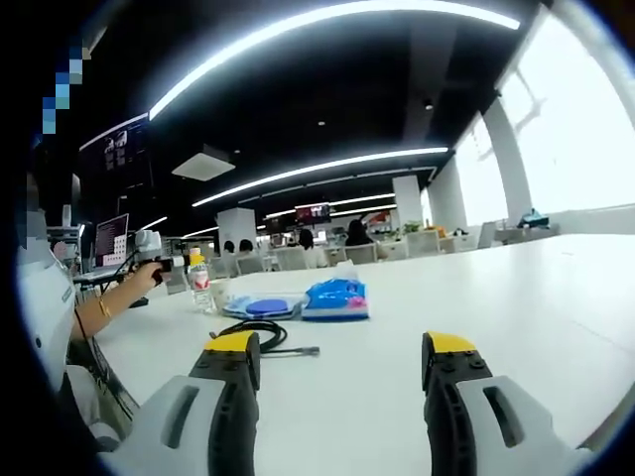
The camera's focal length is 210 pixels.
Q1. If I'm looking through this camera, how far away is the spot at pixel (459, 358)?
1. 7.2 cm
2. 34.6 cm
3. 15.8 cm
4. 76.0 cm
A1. 1

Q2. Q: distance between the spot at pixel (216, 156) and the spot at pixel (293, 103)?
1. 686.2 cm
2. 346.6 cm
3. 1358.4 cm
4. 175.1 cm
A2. 4

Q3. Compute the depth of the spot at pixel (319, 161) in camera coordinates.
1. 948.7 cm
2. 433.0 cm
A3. 2

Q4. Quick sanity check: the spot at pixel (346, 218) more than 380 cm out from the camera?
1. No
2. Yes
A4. 2

